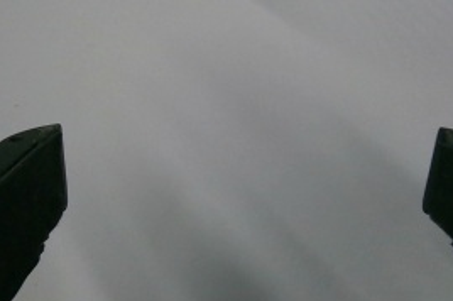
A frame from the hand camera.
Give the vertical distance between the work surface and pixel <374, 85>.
About 0.0 cm
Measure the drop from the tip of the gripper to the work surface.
About 4.7 cm
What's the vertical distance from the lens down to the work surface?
About 14.3 cm
